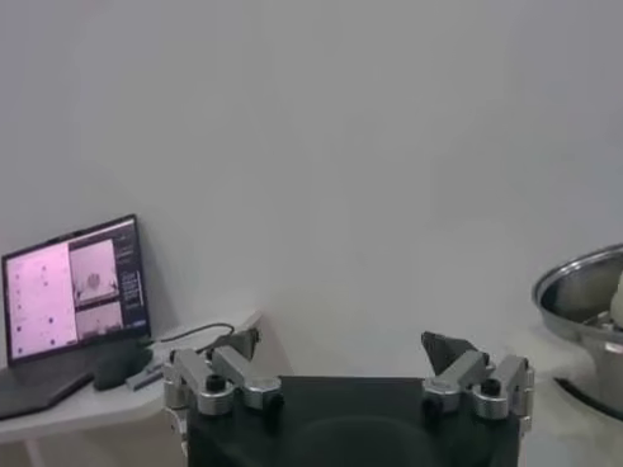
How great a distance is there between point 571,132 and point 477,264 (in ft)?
0.844

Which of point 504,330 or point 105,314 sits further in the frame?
point 105,314

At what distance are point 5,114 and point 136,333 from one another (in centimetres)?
62.2

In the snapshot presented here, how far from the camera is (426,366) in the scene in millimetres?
744

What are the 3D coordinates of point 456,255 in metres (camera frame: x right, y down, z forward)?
(0.253, 0.039, 0.722)

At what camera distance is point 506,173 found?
690 mm

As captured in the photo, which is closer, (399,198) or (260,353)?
(399,198)

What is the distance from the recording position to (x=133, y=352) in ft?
2.134

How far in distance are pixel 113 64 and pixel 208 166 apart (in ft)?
1.039

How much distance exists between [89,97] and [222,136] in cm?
33.7

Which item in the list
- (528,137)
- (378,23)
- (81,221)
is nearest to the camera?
(528,137)

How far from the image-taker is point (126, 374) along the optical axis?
595 millimetres

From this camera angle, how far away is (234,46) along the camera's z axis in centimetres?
82.3

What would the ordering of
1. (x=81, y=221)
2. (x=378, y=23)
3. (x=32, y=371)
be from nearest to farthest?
1. (x=378, y=23)
2. (x=32, y=371)
3. (x=81, y=221)

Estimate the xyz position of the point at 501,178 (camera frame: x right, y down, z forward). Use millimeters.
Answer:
(320, -92, 693)

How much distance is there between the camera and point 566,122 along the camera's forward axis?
25.88 inches

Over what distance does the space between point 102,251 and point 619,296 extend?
0.891 m

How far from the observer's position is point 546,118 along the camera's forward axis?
0.666 metres

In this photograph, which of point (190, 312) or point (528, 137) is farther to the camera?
point (190, 312)

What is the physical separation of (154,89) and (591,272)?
2.759 ft

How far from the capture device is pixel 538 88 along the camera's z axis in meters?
0.666

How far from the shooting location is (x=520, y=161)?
2.240ft

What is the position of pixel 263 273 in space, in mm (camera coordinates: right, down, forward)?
(-95, 79, 829)
